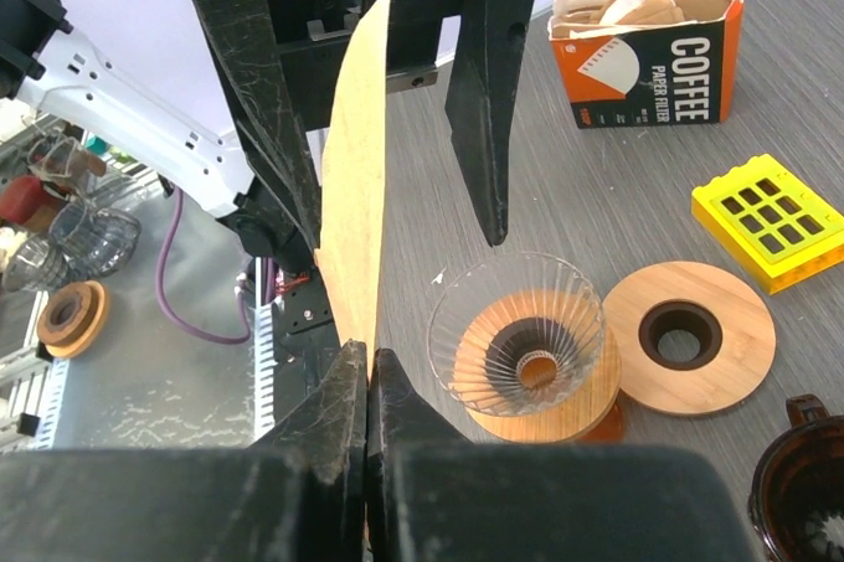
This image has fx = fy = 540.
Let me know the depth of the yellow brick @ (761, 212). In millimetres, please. 411 mm
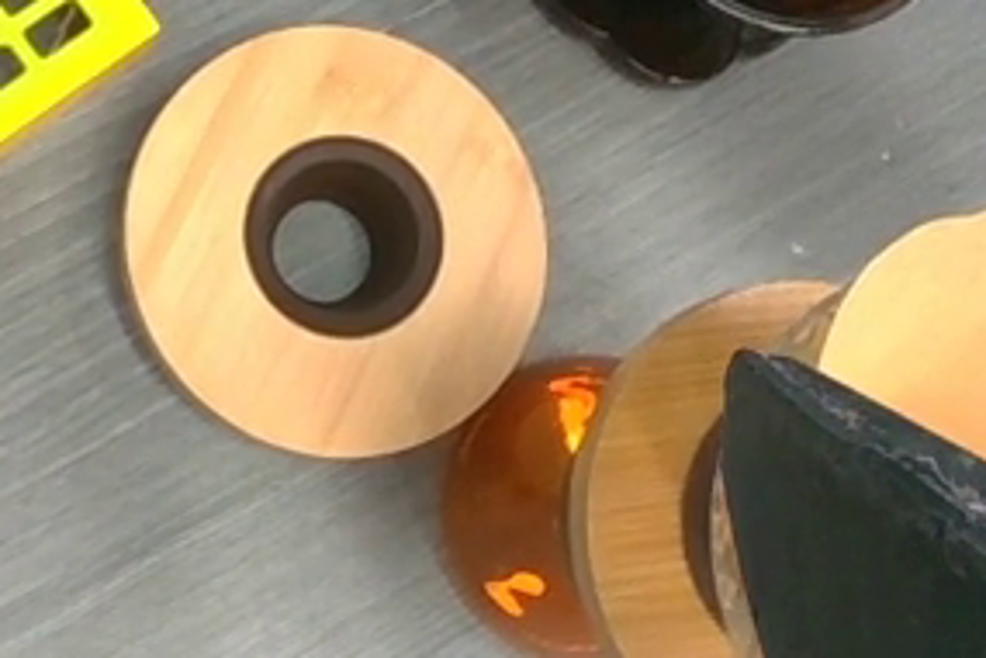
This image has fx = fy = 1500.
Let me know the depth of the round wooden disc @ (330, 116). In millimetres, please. 418 mm
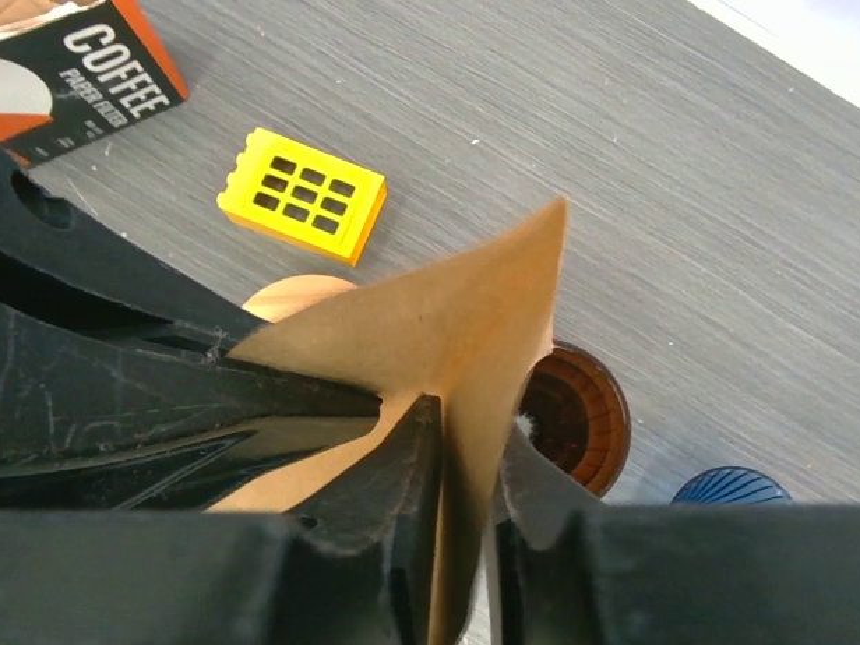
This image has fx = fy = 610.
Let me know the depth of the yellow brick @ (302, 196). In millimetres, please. 418 mm
